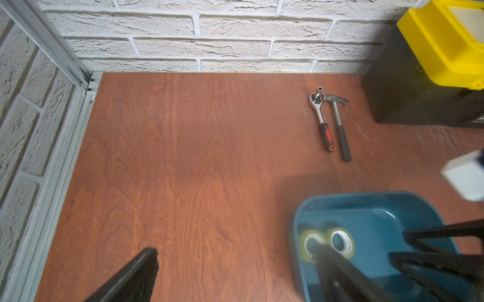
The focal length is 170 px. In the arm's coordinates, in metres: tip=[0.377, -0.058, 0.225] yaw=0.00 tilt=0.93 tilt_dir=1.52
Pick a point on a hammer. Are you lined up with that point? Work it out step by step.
Hammer: at (340, 130)
Going straight down, the gripper lands at: (229, 246)
Gap right in the image ≈ 0.248 m
Gap up in the image ≈ 0.222 m
Image right, in the arm's axes = (cos(yaw), sin(yaw)) = (cos(0.00), sin(0.00)) = (1.000, 0.000)
Image up, in the arm's axes = (-sin(yaw), cos(yaw)) = (0.000, 1.000)
Move = gap right * image right + gap up * image up = 0.248 * (1.000, 0.000) + 0.222 * (0.000, 1.000) = (0.248, 0.222) m
New position = tip + move = (0.377, -0.058) + (0.248, 0.222) = (0.625, 0.164) m
Distance to move = sqrt(0.248^2 + 0.222^2) = 0.333 m
Lined up (within 0.02 m)? 0.333 >= 0.02, so no
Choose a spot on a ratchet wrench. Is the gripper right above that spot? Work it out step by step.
Ratchet wrench: at (321, 121)
Going straight down, the gripper lands at: (229, 246)
Gap right in the image ≈ 0.207 m
Gap up in the image ≈ 0.244 m
Image right, in the arm's axes = (cos(yaw), sin(yaw)) = (cos(0.00), sin(0.00)) = (1.000, 0.000)
Image up, in the arm's axes = (-sin(yaw), cos(yaw)) = (0.000, 1.000)
Move = gap right * image right + gap up * image up = 0.207 * (1.000, 0.000) + 0.244 * (0.000, 1.000) = (0.207, 0.244) m
New position = tip + move = (0.377, -0.058) + (0.207, 0.244) = (0.584, 0.186) m
Distance to move = sqrt(0.207^2 + 0.244^2) = 0.320 m
Lined up (within 0.02 m)? 0.320 >= 0.02, so no
